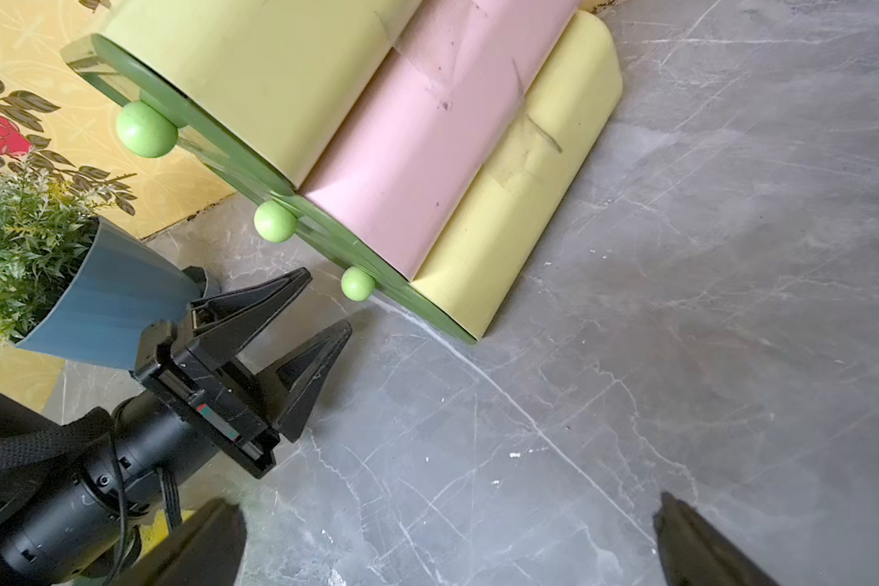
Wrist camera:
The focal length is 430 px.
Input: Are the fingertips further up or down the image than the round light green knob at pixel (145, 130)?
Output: down
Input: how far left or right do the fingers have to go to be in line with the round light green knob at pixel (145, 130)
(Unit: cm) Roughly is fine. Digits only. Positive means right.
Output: -14
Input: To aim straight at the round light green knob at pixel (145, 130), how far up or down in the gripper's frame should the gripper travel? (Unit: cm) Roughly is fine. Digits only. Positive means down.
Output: -6
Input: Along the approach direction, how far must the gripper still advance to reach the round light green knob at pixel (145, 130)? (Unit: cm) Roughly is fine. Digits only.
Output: 14
